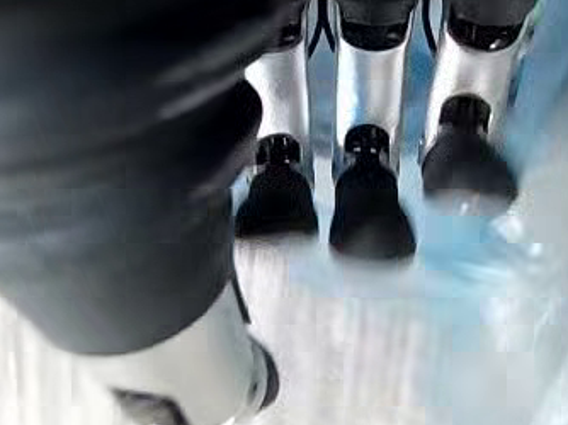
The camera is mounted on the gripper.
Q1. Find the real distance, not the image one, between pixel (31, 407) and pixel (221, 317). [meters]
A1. 1.099 m

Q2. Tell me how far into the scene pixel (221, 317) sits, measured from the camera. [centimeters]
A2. 8.3 cm

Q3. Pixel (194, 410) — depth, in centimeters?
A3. 8.5 cm

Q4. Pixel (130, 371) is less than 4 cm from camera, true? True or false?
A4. false

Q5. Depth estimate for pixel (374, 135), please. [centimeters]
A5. 13.2 cm

